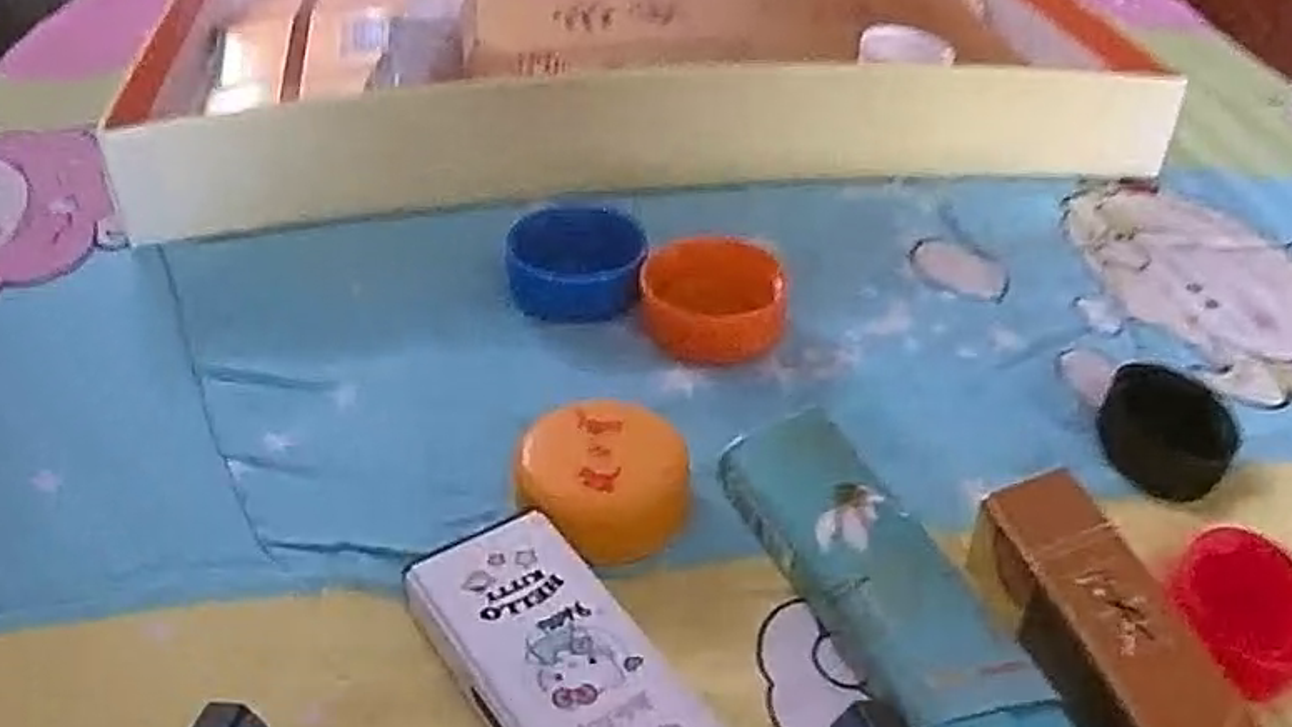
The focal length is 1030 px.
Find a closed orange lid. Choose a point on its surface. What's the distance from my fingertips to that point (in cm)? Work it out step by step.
Where the fingertips would meet: pixel (552, 718), depth ≈ 13.1 cm
Closed orange lid: pixel (602, 482), depth ≈ 16.1 cm
Ahead = object depth - fingertip depth = 16.1 - 13.1 = 3.0 cm
Right of the fingertips ≈ 0.8 cm
Down from the fingertips ≈ -3.0 cm
Total distance = √(ahead² + right² + down²) = √(3.0² + 0.8² + (-3.0)²) = 4.3 cm
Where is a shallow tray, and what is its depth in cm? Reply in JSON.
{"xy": [647, 144], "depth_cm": 24.0}
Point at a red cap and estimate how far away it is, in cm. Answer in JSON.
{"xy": [1251, 606], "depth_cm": 14.2}
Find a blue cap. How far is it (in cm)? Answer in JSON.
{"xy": [575, 267], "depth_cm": 21.6}
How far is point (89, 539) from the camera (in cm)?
16.8
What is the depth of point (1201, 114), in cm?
30.0
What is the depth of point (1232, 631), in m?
0.139
